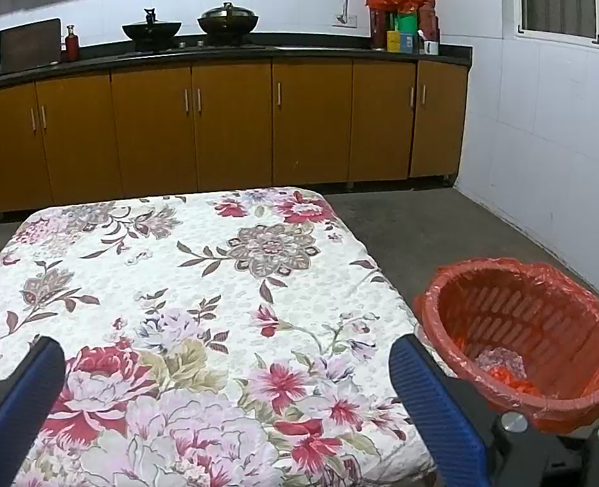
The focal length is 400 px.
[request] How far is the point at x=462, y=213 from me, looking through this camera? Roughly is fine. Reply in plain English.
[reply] It's about 2.0 m away.
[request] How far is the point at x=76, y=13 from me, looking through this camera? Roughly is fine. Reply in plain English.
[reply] It's about 1.7 m away.
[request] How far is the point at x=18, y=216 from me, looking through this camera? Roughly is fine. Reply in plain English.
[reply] It's about 1.7 m away.
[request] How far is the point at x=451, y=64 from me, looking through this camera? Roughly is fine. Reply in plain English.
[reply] It's about 1.9 m away.
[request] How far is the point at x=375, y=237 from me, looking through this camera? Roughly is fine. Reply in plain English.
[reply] It's about 1.7 m away.
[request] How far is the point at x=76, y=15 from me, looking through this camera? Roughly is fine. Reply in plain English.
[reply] It's about 1.7 m away.
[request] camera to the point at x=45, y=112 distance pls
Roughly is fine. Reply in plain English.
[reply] Depth: 1.5 m.
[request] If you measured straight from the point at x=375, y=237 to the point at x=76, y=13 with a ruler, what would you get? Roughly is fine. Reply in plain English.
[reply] Roughly 2.1 m.
